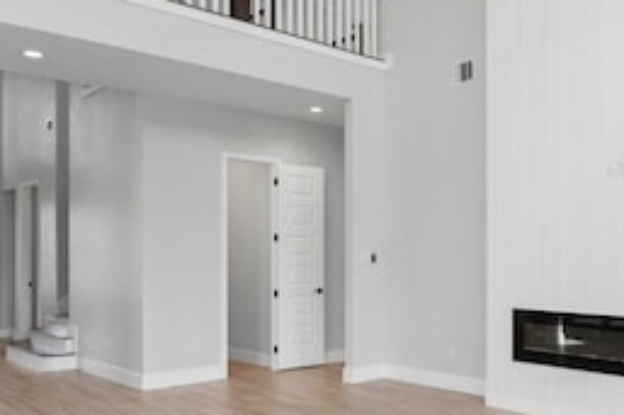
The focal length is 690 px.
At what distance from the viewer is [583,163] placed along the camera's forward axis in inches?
185

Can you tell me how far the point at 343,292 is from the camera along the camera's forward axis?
8082 millimetres

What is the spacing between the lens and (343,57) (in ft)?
21.8

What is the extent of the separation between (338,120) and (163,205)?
2118 millimetres

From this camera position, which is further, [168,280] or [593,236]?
[168,280]

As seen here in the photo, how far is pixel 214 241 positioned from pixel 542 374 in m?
3.66

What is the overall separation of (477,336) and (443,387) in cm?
61

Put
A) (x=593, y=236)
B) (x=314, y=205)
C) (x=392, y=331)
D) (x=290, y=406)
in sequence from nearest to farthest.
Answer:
1. (x=593, y=236)
2. (x=290, y=406)
3. (x=392, y=331)
4. (x=314, y=205)

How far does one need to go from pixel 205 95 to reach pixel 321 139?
1672 mm

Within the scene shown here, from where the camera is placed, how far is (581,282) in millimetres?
4665

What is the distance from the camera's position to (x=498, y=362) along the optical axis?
17.1ft

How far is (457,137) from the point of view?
20.3ft

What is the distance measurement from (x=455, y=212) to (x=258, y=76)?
204 centimetres

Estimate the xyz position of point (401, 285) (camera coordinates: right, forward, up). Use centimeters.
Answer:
(90, 666, -76)

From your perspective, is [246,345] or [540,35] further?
[246,345]

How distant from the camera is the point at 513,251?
5.19 meters

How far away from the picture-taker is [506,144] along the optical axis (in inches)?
209

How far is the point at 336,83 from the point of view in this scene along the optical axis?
260 inches

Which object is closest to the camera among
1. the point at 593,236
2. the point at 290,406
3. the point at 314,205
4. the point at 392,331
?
the point at 593,236

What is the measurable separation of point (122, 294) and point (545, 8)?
4.77 m

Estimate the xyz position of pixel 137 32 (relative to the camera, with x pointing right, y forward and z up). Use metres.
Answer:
(-1.16, 5.40, 1.22)

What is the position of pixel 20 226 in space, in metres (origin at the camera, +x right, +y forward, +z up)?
(-3.98, 11.02, -0.33)
